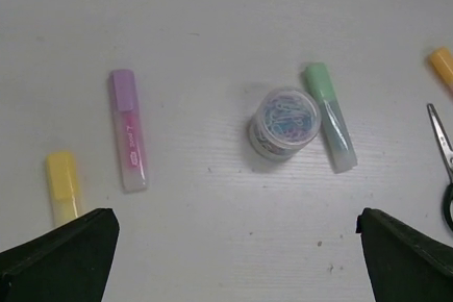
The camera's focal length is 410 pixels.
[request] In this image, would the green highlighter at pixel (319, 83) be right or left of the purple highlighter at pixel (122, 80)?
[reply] right
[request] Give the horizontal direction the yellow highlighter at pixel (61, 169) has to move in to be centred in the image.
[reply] right
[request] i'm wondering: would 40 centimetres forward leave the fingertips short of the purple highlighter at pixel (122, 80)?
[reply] no
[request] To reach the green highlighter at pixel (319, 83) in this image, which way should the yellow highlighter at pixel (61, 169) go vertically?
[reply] up
